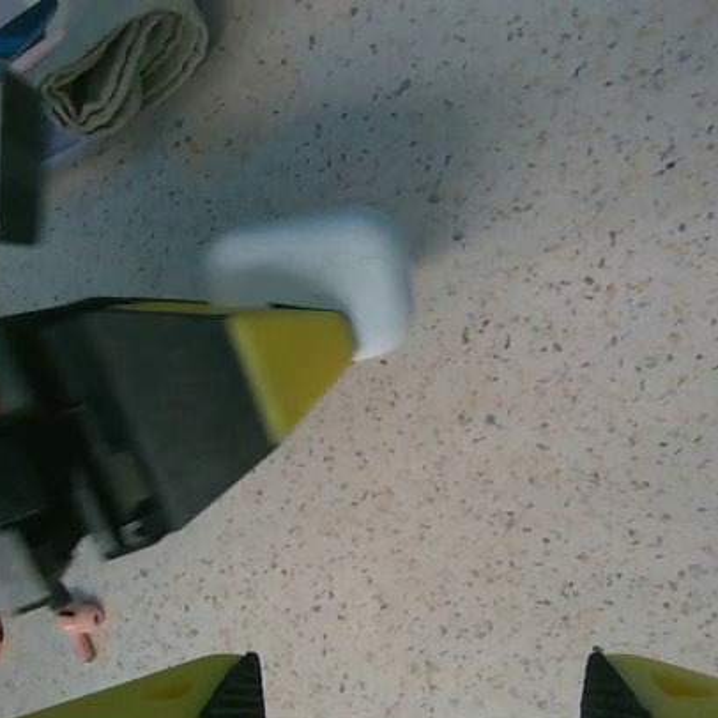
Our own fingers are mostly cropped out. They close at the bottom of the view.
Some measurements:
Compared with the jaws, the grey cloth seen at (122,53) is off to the left.
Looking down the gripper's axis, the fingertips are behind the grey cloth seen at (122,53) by 22.5 cm.
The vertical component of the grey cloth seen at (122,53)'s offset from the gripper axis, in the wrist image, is 8.6 cm up.
